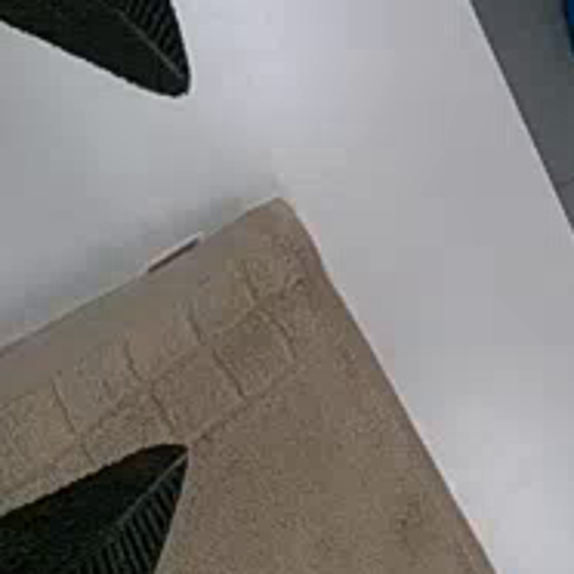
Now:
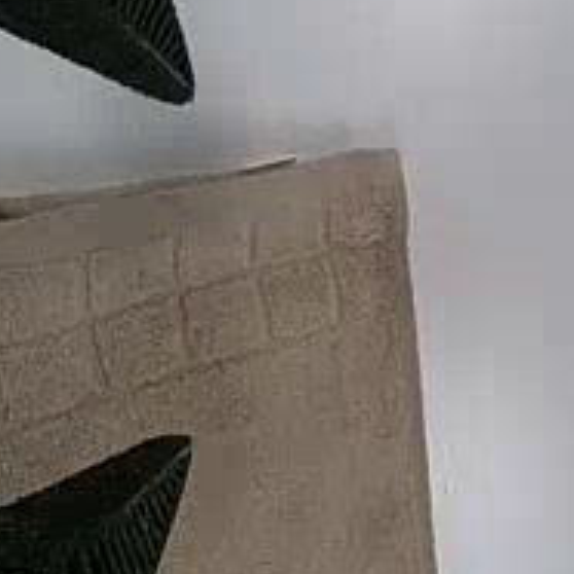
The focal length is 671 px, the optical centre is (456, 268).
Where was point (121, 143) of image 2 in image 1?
[43, 282]
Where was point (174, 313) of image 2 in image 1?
[149, 407]
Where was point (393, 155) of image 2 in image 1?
[281, 203]
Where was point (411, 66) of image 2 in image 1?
[265, 126]
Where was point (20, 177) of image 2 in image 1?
out of view
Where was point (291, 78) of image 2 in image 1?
[166, 175]
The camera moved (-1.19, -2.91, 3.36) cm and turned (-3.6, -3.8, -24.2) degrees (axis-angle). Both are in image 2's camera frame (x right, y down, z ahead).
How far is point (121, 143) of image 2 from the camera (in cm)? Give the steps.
Match in image 1: (43, 282)
Lens distortion: small
Corrected for the turn = (43, 282) rotated by (3.6, 3.8, 24.2) degrees = (136, 85)
Disparity in y = 85 - 143 = -58 px
Pixels from centre = 85 - 268 = -183 px
Depth = (focal length × move down - pixels from centre × move ahead) / disparity = (671 × (-2.91) - (-183) × 3.36) / (-58) = (-1952.61 - (-614.88)) / (-58) = -1337.73 / (-58) = 23.1 cm
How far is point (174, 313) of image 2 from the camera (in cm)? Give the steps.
Match in image 1: (149, 407)
Lens distortion: small
Corrected for the turn = (149, 407) rotated by (3.6, 3.8, 24.2) degrees = (181, 238)
Disparity in y = 238 - 313 = -75 px
Pixels from centre = 238 - 268 = -30 px
Depth = (focal length × move down - pixels from centre × move ahead) / disparity = (671 × (-2.91) - (-30) × 3.36) / (-75) = (-1952.61 - (-100.8)) / (-75) = -1851.81 / (-75) = 24.7 cm
